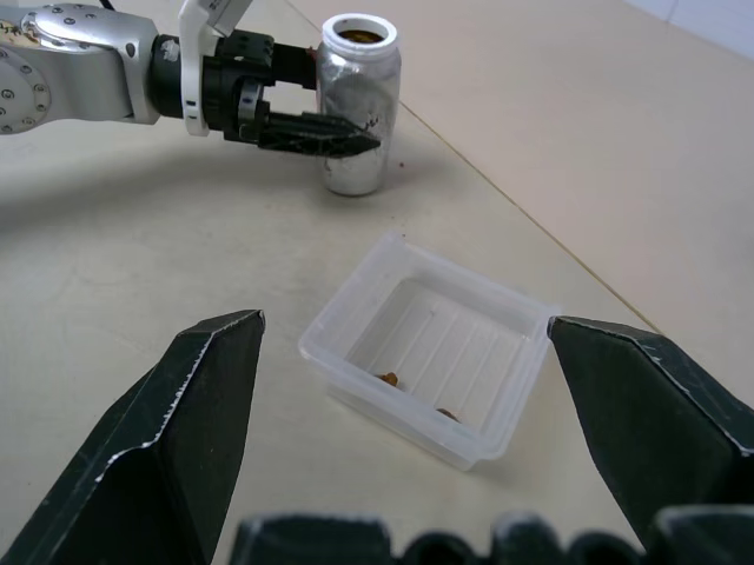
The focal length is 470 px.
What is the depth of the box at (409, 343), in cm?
24.8
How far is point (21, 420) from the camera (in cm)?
21.2
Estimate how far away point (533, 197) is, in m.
0.346
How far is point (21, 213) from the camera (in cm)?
29.6
